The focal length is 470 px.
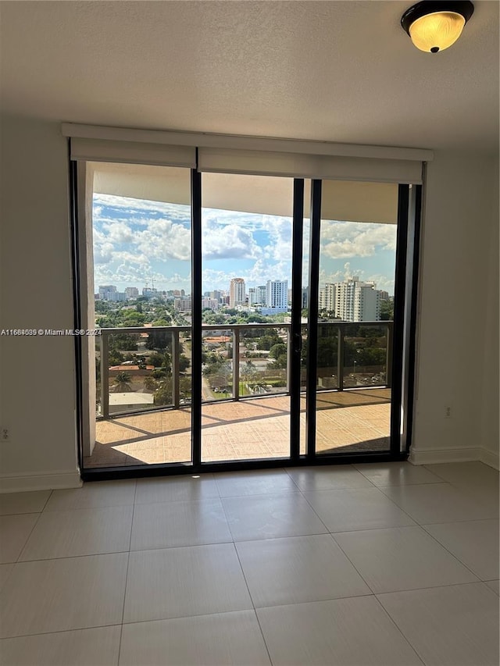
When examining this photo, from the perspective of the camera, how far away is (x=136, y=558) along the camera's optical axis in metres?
2.43

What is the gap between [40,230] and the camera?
3.14 meters

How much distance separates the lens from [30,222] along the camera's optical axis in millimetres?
3127

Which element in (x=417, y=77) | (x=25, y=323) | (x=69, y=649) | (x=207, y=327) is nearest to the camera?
(x=69, y=649)

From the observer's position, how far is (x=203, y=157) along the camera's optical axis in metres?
3.31

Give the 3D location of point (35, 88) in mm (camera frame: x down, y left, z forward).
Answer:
(-1311, 1150, 2494)

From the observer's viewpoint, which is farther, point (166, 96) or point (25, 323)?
point (25, 323)

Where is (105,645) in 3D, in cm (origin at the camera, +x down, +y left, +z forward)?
(124, 57, 184)

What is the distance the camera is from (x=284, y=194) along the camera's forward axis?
12.3 ft

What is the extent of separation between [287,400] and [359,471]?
1156mm

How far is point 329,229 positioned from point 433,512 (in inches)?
85.0

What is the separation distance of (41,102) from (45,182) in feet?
1.84

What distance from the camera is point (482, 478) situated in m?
3.55

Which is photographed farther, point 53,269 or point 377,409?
point 377,409

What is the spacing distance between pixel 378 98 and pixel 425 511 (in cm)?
252

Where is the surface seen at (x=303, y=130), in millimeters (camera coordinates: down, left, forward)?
(-1361, -360, 3129)

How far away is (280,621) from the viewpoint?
1977 mm

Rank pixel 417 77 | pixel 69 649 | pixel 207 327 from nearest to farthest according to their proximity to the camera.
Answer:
pixel 69 649
pixel 417 77
pixel 207 327

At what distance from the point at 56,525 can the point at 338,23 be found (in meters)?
2.95

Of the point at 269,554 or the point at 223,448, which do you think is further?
the point at 223,448

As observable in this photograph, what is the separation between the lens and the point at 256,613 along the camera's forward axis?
6.65 feet

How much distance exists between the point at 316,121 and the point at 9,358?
2569 mm

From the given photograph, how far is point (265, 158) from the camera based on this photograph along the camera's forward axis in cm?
339
